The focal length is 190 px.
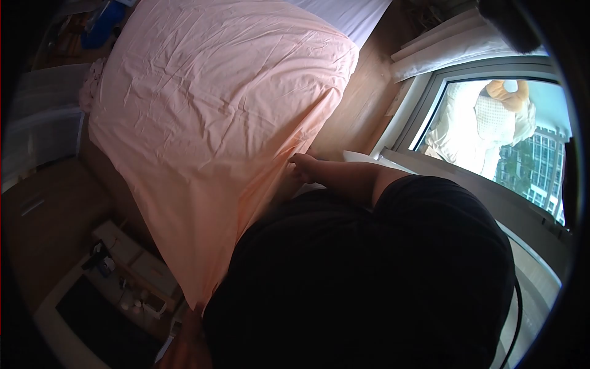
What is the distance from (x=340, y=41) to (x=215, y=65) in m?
0.516

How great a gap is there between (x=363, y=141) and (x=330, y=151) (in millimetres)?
227

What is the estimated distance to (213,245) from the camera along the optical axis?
0.509 m

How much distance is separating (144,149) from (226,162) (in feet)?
1.565

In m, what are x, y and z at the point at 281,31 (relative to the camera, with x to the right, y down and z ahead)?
(-0.033, -0.604, 0.561)

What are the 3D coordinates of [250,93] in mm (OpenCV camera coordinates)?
(-149, -348, 650)

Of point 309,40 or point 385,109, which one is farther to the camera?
point 385,109

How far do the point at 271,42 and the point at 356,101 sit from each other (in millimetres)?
705

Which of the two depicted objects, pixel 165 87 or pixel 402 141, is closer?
pixel 165 87

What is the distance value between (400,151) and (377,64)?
623mm

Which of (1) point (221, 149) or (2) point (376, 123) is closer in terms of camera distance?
(1) point (221, 149)

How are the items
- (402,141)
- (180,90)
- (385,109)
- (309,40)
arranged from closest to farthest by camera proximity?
1. (309,40)
2. (180,90)
3. (402,141)
4. (385,109)

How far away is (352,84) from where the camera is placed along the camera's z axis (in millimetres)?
1049

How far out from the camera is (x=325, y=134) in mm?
1179

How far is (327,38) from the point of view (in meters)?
0.568

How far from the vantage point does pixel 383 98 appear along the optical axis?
1.033 metres

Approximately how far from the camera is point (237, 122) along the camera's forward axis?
2.248ft

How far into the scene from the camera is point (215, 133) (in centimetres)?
69.3

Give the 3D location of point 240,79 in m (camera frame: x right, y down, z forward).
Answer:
(-0.189, -0.405, 0.627)

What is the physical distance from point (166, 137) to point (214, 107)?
10.67 inches

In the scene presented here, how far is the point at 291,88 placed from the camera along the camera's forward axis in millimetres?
644

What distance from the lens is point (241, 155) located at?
2.276 feet

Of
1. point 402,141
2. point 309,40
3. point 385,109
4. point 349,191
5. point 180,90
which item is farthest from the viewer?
point 385,109
